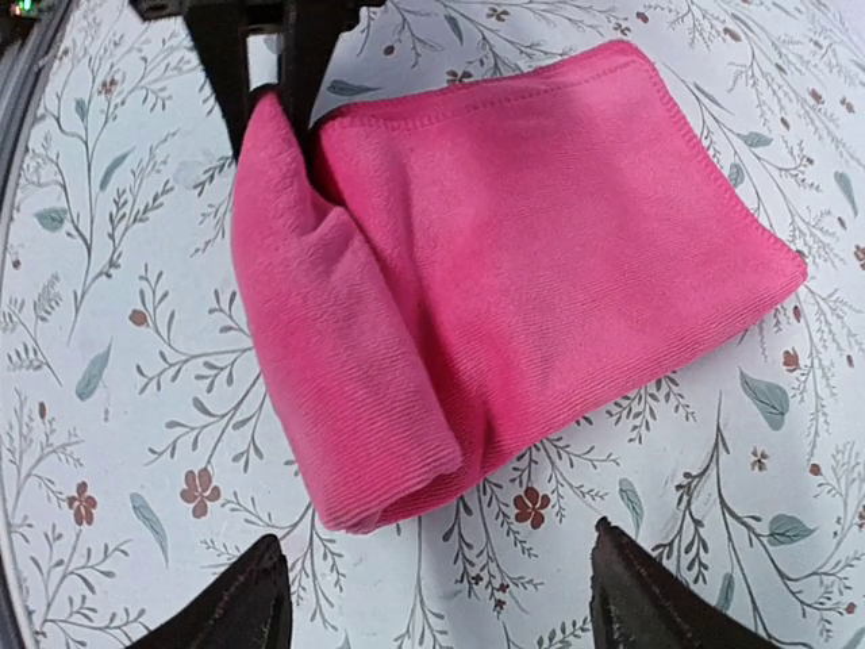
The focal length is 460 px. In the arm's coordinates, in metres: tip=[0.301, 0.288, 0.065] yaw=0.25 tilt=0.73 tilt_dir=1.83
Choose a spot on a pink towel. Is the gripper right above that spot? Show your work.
Pink towel: at (515, 249)
Going straight down, the gripper lands at: (440, 520)
Error right in the picture ≈ 0.026 m
Error up in the picture ≈ 0.087 m
Picture right, in the arm's axes = (cos(yaw), sin(yaw)) = (cos(0.25), sin(0.25)) = (0.969, 0.247)
Picture up, in the arm's axes = (-sin(yaw), cos(yaw)) = (-0.247, 0.969)
Move = error right × picture right + error up × picture up = 0.026 × (0.969, 0.247) + 0.087 × (-0.247, 0.969) = (0.004, 0.091) m
Goal = tip + move = (0.301, 0.288) + (0.004, 0.091) = (0.305, 0.379) m
Distance to move = √(0.004² + 0.091²) = 0.091 m
Lined up (within 0.02 m)? 0.091 ≥ 0.02, so no
